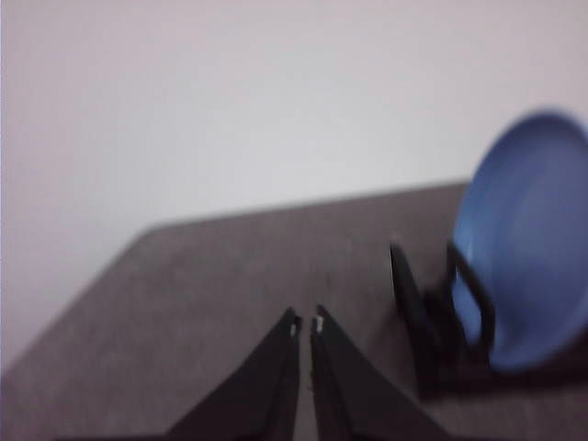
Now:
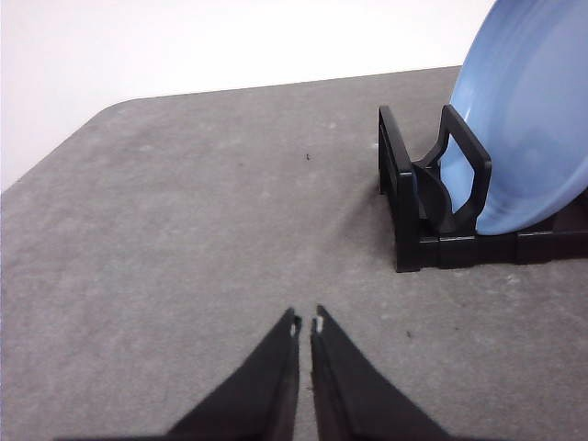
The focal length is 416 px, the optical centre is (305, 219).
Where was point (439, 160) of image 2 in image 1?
[450, 287]
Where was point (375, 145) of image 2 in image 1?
[389, 269]
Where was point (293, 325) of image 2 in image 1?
on the gripper
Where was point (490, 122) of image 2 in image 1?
[493, 254]
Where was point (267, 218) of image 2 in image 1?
hidden
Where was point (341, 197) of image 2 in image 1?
[362, 323]
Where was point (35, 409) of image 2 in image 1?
out of view
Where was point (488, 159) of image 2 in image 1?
[490, 299]
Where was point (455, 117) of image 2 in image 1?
[459, 254]
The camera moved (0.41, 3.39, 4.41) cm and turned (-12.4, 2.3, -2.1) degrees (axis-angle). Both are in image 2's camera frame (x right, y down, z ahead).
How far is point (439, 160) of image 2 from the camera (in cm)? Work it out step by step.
In image 1: (450, 287)
Lens distortion: small
With the camera's turn undone = (450, 287) rotated by (12.4, -2.3, 2.1) degrees = (429, 201)
Shift in y = 201 - 160 = 41 px
Pixels from centre = 201 - 219 = -18 px
Depth = (focal length · move down - pixels from centre · move ahead) / shift = (416 · 3.39 - (-18) · 4.41) / 41 = (1410.24 - (-79.38)) / 41 = 1489.62 / 41 = 36.3 cm
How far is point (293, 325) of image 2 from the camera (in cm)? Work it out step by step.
In image 1: it moves with the camera, so can't triangulate
Depth by eye ≈ 10.9 cm
